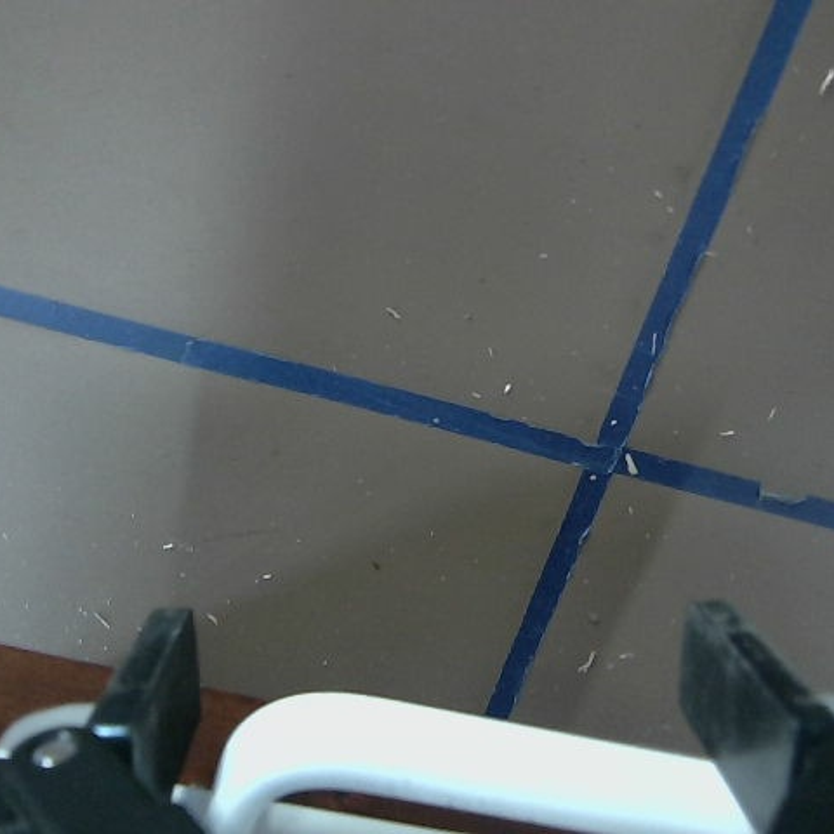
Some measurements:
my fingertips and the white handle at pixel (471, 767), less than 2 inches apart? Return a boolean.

True

